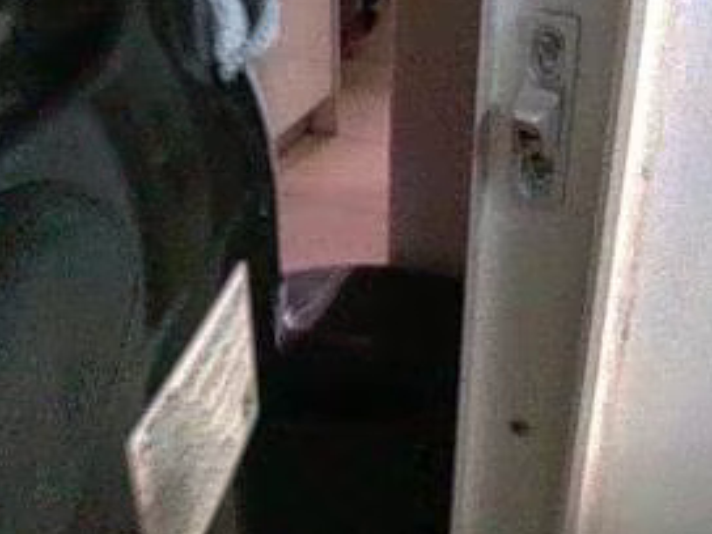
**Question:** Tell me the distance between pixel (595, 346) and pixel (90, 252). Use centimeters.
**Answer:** They're about 27.6 cm apart.

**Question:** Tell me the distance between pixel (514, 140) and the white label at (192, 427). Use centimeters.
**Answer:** They're about 13.0 cm apart.

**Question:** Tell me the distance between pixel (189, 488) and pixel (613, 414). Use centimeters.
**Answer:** They're about 17.3 cm apart.

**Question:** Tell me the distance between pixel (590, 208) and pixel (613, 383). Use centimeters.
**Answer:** They're about 7.2 cm apart.

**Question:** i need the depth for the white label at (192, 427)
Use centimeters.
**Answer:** 25.0 cm or so.

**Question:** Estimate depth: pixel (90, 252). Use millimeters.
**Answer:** Estimated at 95 mm.

